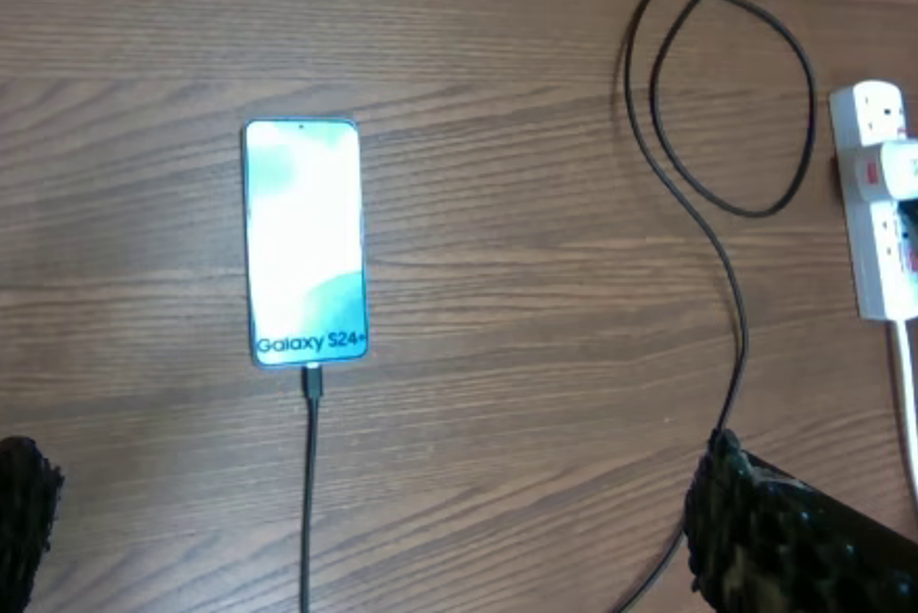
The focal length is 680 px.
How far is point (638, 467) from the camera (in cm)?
51.7
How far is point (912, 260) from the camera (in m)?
0.583
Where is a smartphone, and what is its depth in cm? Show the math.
Position in the image: (302, 151)
Edges: (299, 120), (310, 362)
Span in the image = √((310 − 299)² + (362 − 120)²) = 242 px
Real span ≈ 15.8 cm
Depth = focal length × real span / span in the image = 680 × 15.8 / 242 = 44.4 cm
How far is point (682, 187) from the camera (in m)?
0.548
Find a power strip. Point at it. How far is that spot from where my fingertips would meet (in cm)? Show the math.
Where the fingertips would meet: pixel (373, 478), depth ≈ 9.5 cm
Power strip: pixel (868, 118), depth ≈ 58.1 cm
Ahead = object depth − fingertip depth = 58.1 − 9.5 = 48.6 cm
Right of the fingertips ≈ 42.3 cm
Down from the fingertips ≈ -13.7 cm
Straight-line distance = √(ahead² + right² + down²) = √(48.6² + 42.3² + (-13.7)²) = 65.9 cm
